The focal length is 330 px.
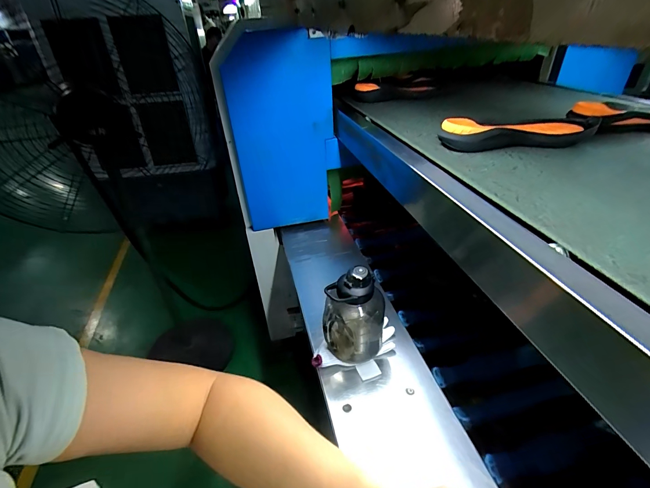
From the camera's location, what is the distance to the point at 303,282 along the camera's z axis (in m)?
0.97

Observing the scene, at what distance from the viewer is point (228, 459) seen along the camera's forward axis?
0.875ft

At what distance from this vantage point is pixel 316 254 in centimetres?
108.9

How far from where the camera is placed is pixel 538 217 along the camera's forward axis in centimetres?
43.4

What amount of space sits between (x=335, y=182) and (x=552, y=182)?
2.382ft

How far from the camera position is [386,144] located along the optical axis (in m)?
0.68

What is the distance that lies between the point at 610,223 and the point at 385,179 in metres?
0.39

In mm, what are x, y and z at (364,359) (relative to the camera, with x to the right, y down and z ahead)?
(90, 260, 746)

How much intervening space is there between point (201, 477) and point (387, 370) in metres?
0.89

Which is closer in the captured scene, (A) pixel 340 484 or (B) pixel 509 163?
(A) pixel 340 484

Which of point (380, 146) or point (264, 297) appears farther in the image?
point (264, 297)

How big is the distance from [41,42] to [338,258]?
2425 millimetres

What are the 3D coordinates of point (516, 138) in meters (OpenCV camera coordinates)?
(0.350, -0.192, 0.605)

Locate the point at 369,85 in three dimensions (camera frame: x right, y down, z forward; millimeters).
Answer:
(126, -443, 927)

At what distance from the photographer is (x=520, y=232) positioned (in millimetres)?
400

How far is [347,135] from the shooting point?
91.5cm

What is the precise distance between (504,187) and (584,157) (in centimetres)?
20.6

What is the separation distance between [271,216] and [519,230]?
1.48m

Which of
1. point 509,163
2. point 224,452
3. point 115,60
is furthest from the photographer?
point 115,60

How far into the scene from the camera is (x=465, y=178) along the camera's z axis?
553mm

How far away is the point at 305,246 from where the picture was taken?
1132mm

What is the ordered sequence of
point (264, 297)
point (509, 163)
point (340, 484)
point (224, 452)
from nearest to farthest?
point (340, 484), point (224, 452), point (509, 163), point (264, 297)

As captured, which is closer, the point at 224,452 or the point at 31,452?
the point at 31,452
